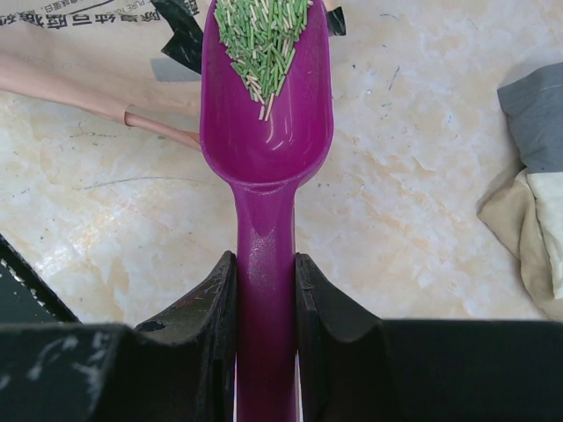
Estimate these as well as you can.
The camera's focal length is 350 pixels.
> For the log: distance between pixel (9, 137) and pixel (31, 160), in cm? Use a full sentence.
Measured point to point, pixel (9, 137) and pixel (31, 160) are 2.2 cm apart.
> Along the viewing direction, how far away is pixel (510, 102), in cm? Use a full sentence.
From the lens, pixel (510, 102) is about 31.6 cm away.
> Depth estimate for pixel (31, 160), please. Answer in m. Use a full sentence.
The estimated depth of pixel (31, 160) from the camera is 0.252 m.
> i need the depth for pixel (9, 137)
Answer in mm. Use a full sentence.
Seen from the camera, pixel (9, 137) lies at a depth of 249 mm.
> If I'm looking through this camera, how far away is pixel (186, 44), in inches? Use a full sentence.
In this image, the depth of pixel (186, 44) is roughly 8.4 in.
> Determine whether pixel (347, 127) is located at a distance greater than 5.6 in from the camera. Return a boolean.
true
